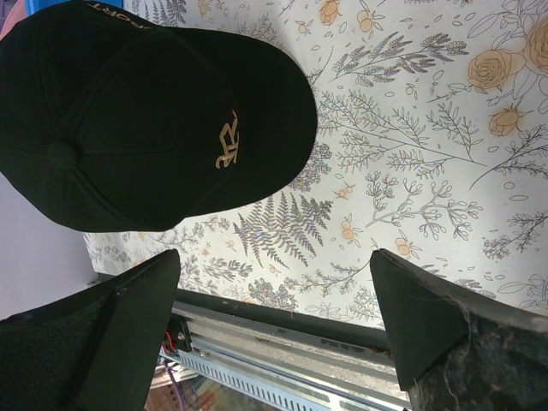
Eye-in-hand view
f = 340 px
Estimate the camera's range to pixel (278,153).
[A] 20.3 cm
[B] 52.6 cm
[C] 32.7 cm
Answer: [C]
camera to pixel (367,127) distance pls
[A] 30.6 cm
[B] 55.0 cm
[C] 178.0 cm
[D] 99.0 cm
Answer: [A]
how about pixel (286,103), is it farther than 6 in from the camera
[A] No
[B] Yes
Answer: [B]
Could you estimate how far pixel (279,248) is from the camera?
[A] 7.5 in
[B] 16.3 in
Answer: [B]
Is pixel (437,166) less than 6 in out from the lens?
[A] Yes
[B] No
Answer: [B]
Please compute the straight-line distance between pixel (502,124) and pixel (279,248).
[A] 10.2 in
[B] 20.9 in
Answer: [A]
